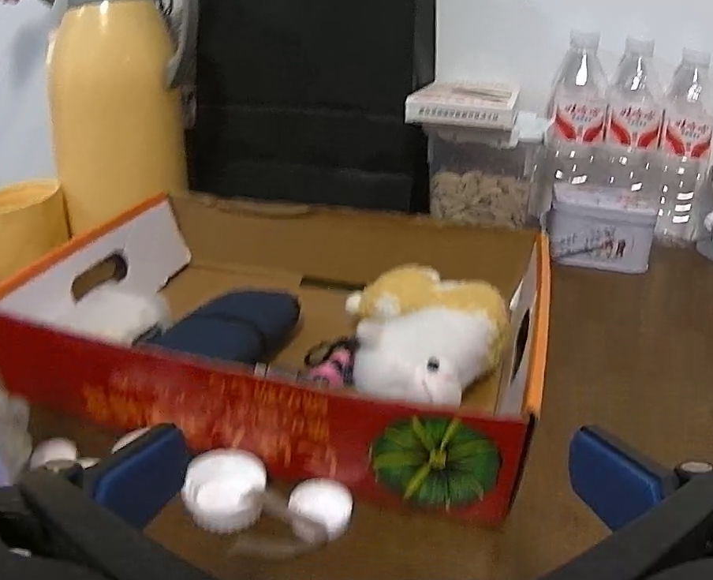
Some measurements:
[request] Which is at a greater distance from the camera, the counter near column 695, row 338 or the plush toy near column 427, row 338?
[reply] The counter.
[request] how far away is the navy case near column 229, row 326 from the camera in this shot
[reply] Approx. 359 mm.
[request] Report the point-to-point distance between the plush toy near column 427, row 338 and the spot at pixel column 434, row 99.
[reply] Approx. 281 mm.
[request] the depth at the spot at pixel column 439, row 543?
[reply] Approx. 254 mm.
[request] How far is the navy case near column 229, row 326 from the spot at pixel column 215, row 376?
[reply] Approx. 97 mm.
[request] From this vantage point, how far off is the spot at pixel column 215, row 376?
[reply] Approx. 264 mm.
